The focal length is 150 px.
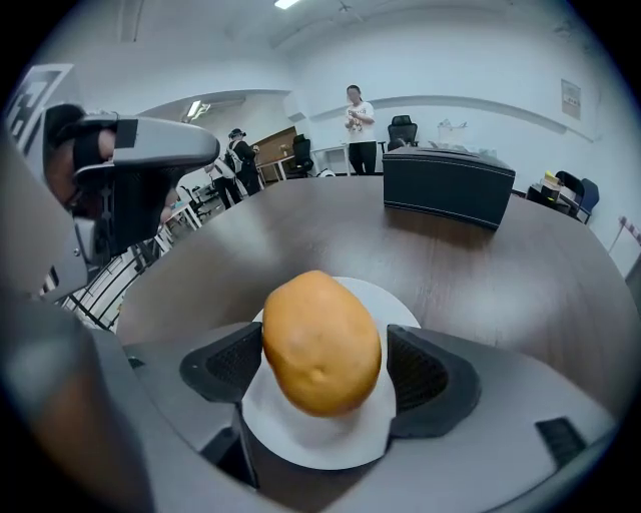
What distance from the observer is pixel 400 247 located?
20.3 cm

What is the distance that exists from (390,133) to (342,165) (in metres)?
1.405

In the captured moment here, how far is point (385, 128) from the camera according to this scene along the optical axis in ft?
7.903

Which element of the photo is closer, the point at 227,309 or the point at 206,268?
the point at 227,309

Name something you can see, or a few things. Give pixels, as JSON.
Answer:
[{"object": "black box", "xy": [448, 186]}, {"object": "small white plate", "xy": [301, 446]}]

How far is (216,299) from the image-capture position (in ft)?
0.691

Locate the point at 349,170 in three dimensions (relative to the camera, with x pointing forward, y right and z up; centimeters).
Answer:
(294.5, 55.9, 170.0)

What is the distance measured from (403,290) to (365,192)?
30.0 cm

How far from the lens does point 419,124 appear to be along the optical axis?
6.620ft

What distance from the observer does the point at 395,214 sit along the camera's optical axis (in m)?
0.269

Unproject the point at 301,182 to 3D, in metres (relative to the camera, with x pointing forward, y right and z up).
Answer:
(0.603, -0.085, 0.290)

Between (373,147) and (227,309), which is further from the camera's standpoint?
(373,147)

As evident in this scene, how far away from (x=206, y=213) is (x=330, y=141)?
15.261 feet

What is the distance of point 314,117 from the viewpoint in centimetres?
290.9

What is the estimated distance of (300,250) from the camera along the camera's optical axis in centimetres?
25.3

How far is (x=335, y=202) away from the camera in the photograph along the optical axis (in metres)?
0.370

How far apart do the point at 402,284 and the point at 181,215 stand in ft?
23.307

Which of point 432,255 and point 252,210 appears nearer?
point 432,255
